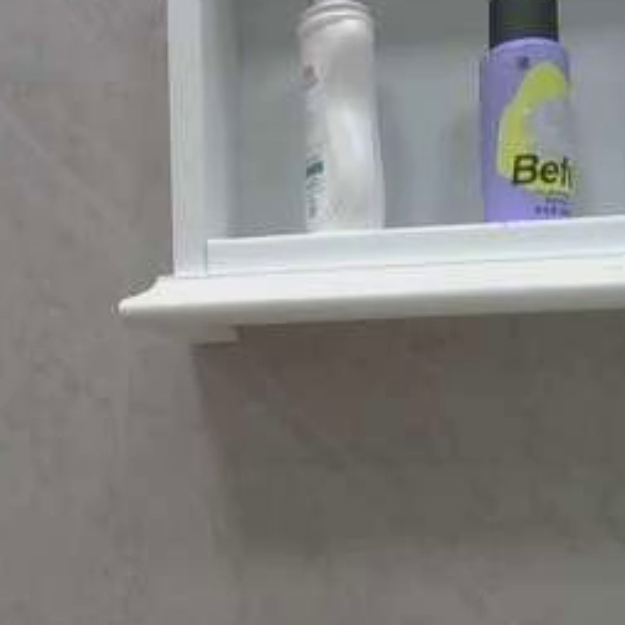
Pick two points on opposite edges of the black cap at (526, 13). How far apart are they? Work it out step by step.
True size ~ 3.1 cm
Edge pixels: (492, 17), (556, 11)
Size in the image = sqrt((556 - 492)**2 + (17 - 11)**2) = 64 px
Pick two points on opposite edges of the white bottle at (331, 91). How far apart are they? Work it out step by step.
True size ~ 3.6 cm
Edge pixels: (303, 93), (375, 90)
Size in the image = sqrt((375 - 303)**2 + (93 - 90)**2) = 72 px
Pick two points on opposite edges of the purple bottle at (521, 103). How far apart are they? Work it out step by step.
True size ~ 4.2 cm
Edge pixels: (480, 104), (569, 102)
Size in the image = sqrt((569 - 480)**2 + (104 - 102)**2) = 89 px
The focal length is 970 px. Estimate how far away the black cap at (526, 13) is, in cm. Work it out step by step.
Distance from the camera = focal length * true size / size in the image = 970 * 3.1 / 64 = 47.0 cm
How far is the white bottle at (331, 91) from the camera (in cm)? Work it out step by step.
Distance from the camera = focal length * true size / size in the image = 970 * 3.6 / 72 = 48.5 cm
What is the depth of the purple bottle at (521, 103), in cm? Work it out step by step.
Distance from the camera = focal length * true size / size in the image = 970 * 4.2 / 89 = 45.8 cm
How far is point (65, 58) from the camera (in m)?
0.595
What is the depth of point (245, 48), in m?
0.566
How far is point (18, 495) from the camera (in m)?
0.610
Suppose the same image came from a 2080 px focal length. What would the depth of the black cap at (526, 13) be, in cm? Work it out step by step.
Distance from the camera = focal length * true size / size in the image = 2080 * 3.1 / 64 = 100.8 cm
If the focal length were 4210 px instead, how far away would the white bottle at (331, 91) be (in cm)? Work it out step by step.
Distance from the camera = focal length * true size / size in the image = 4210 * 3.6 / 72 = 210.5 cm
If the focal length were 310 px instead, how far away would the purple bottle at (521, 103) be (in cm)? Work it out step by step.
Distance from the camera = focal length * true size / size in the image = 310 * 4.2 / 89 = 14.6 cm
